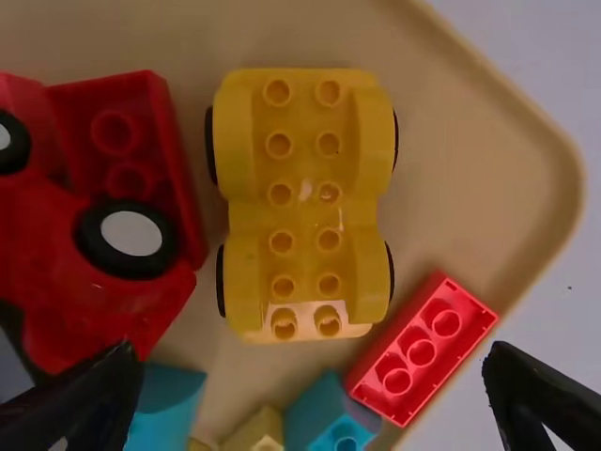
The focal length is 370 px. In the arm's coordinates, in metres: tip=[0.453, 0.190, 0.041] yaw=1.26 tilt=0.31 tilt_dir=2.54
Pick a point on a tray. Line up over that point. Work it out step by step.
Tray: pixel (555, 183)
Spot straight below the gripper: (300, 307)
Offset right in the image ≈ 0.111 m
Offset up in the image ≈ 0.042 m
Image right, in the arm's axes = (cos(yaw), sin(yaw)) = (cos(1.26), sin(1.26)) = (0.306, 0.952)
Image up, in the arm's axes = (-sin(yaw), cos(yaw)) = (-0.952, 0.306)
Move = offset right × image right + offset up × image up = 0.111 × (0.306, 0.952) + 0.042 × (-0.952, 0.306) = (-0.006, 0.119) m
Target = tip + move = (0.453, 0.190) + (-0.006, 0.119) = (0.447, 0.309) m
Length of the move = √((-0.006)² + 0.119²) = 0.119 m
Lined up already (within 0.02 m)? 0.119 ≥ 0.02, so no
